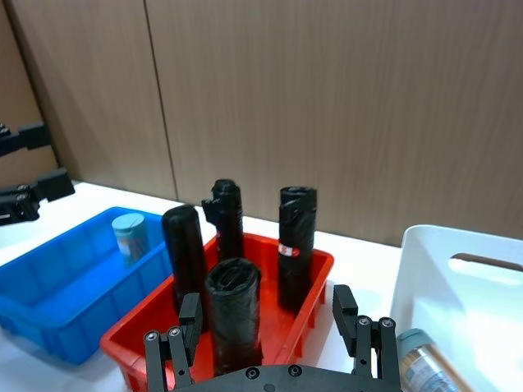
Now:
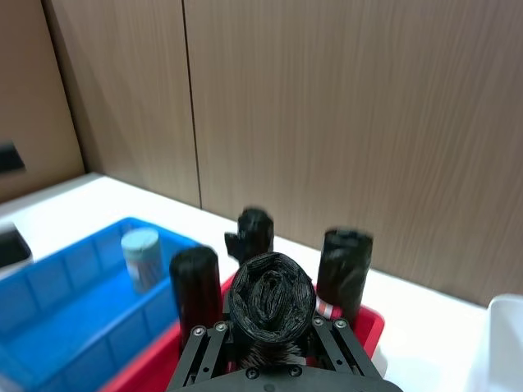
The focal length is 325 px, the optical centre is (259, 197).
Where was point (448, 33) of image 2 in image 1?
[362, 34]
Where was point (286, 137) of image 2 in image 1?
[247, 128]
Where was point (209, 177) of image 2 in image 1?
[183, 170]
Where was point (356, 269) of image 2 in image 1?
[306, 214]
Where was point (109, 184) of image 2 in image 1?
[88, 189]
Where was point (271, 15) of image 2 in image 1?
[225, 26]
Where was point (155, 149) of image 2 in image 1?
[131, 151]
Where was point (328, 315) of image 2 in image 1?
[289, 254]
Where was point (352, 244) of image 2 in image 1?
[301, 194]
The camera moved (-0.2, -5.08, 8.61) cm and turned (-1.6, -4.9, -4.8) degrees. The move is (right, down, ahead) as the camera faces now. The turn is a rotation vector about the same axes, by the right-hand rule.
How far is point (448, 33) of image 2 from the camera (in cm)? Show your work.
Match in image 1: (362, 34)
Lens distortion: small
With the camera's turn undone = (362, 34) rotated by (1.6, 4.9, 4.8) degrees = (410, 28)
Parallax in x = 410 − 448 = -38 px
Pixels from centre = 410 − 259 = 151 px
Depth = (focal length × move right − pixels from centre × move ahead) ÷ parallax = (325 × (-0.2) − 151 × 8.61) ÷ (-38) = (-65 − 1300.11) ÷ (-38) = -1365.11 ÷ (-38) = 35.9 cm
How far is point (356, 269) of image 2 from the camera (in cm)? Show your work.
Match in image 1: (306, 214)
Lens distortion: small
With the camera's turn undone = (306, 214) rotated by (1.6, 4.9, 4.8) degrees = (333, 210)
Parallax in y = 210 − 269 = -59 px
Pixels from centre = 210 − 197 = 13 px
Depth = (focal length × move down − pixels from centre × move ahead) ÷ parallax = (325 × (-5.08) − 13 × 8.61) ÷ (-59) = (-1651 − 111.93) ÷ (-59) = -1762.93 ÷ (-59) = 29.9 cm
